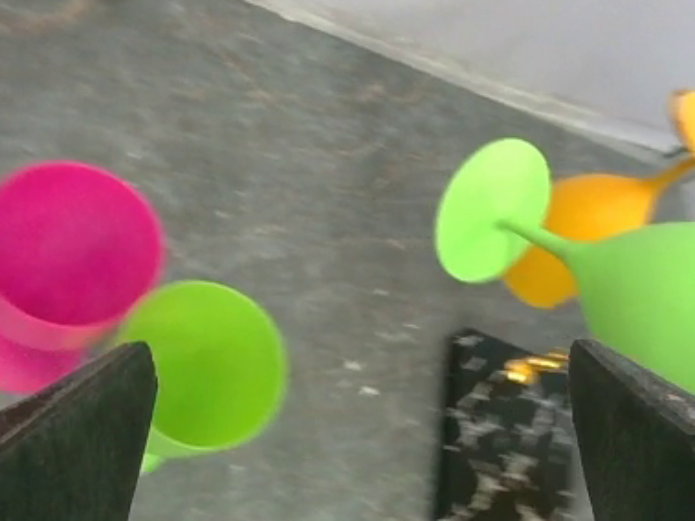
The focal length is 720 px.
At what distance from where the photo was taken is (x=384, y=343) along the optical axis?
0.607 metres

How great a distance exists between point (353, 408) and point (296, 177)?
0.202 metres

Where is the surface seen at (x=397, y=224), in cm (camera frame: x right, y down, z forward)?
(4.6, -3.3, 66.0)

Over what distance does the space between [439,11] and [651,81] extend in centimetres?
29.0

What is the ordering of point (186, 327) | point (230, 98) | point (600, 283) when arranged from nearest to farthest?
point (600, 283) < point (186, 327) < point (230, 98)

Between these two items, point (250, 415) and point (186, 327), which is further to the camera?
point (186, 327)

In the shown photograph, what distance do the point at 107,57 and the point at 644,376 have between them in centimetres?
54.2

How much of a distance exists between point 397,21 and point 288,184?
214 mm

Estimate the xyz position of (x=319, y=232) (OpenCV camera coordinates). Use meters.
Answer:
(-0.023, -0.024, 0.614)

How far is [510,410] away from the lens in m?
0.624

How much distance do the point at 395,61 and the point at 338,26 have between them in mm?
74

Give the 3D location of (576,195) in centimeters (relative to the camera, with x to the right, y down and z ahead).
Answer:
(15.6, -4.4, 48.1)

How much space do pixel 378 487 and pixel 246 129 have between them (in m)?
0.313

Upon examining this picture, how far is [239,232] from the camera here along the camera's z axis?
22.62 inches

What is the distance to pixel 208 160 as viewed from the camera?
0.583m

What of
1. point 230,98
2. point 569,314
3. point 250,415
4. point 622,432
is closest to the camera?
point 622,432

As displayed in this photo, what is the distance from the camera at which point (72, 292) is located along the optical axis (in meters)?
0.409

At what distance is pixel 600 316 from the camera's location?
0.274 metres

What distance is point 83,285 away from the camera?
1.325ft

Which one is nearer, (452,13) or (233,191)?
(233,191)

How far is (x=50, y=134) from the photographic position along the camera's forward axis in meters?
0.523

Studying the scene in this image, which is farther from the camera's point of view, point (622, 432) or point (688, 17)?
point (688, 17)

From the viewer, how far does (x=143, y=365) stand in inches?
5.67
